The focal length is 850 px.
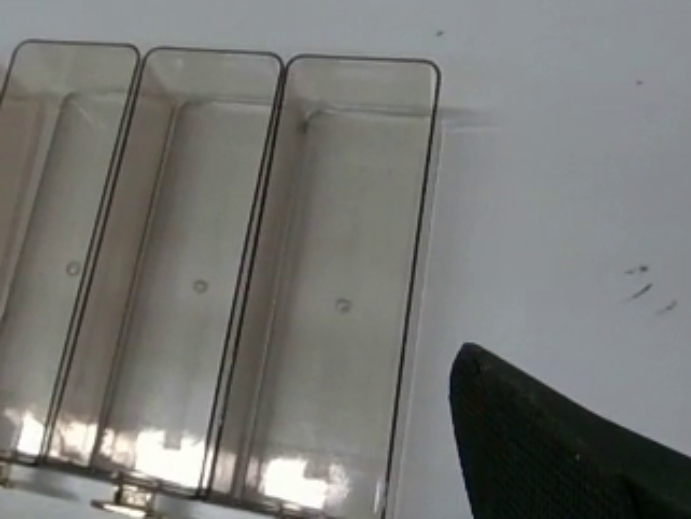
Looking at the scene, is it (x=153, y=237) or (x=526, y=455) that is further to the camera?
(x=153, y=237)

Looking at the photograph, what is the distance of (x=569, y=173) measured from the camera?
0.461 meters

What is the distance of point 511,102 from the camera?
0.476 m

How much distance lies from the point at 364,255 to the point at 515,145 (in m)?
0.100

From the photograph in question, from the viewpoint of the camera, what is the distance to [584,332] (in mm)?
435

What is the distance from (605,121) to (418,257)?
123mm

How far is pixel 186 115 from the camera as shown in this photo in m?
0.497

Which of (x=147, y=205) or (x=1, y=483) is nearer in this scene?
(x=1, y=483)

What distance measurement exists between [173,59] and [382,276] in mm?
163

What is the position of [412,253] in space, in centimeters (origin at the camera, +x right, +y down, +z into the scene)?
(3.4, -0.4, 45.6)

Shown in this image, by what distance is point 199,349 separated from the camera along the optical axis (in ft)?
1.488

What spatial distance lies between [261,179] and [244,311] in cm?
7.3

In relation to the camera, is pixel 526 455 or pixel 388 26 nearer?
pixel 526 455

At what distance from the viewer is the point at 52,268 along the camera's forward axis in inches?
18.76

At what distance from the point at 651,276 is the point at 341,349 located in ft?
0.517

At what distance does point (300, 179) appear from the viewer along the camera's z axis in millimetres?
476

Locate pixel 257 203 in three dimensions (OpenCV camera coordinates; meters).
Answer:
(-0.044, -0.028, 0.416)

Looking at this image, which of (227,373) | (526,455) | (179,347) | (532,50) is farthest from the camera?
(532,50)

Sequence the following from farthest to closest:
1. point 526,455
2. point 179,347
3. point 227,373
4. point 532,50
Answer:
1. point 532,50
2. point 179,347
3. point 227,373
4. point 526,455

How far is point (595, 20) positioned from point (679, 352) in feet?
0.613

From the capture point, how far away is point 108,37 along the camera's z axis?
0.520 metres

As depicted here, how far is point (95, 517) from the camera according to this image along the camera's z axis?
1.420 ft

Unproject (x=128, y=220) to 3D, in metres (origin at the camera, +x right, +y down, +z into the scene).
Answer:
(-0.127, -0.023, 0.481)
